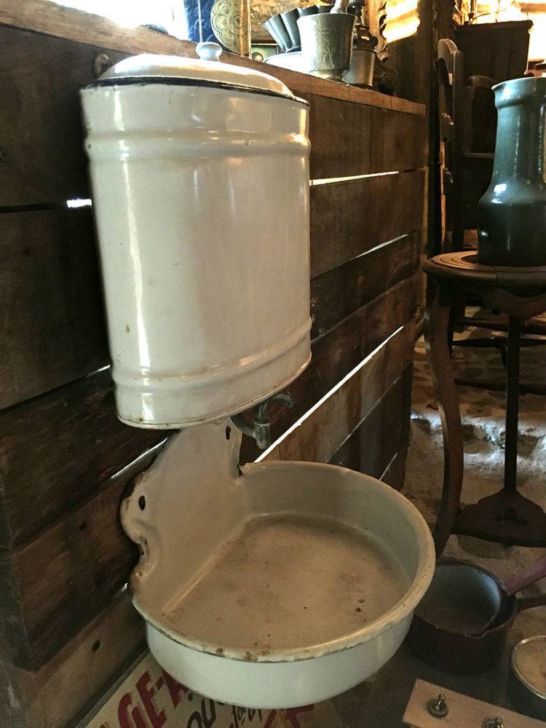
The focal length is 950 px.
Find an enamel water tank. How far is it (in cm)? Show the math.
Location: (198, 236)
Edge pixels: (189, 58), (210, 419)
Size in pixels = √((210 − 189)² + (419 − 58)²) = 362 px
Real size ≈ 39.1 cm
Depth = focal length × real size / size in pixels = 950 × 39.1 / 362 = 102.6 cm
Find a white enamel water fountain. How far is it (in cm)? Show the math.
Location: (214, 359)
Edge pixels: (163, 59), (295, 701)
Size in pixels = √((295 − 163)² + (701 − 59)²) = 655 px
Real size ≈ 77.5 cm
Depth = focal length × real size / size in pixels = 950 × 77.5 / 655 = 112.4 cm
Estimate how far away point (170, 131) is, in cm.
98.9
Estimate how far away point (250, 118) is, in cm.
103.3
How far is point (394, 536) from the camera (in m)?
1.344
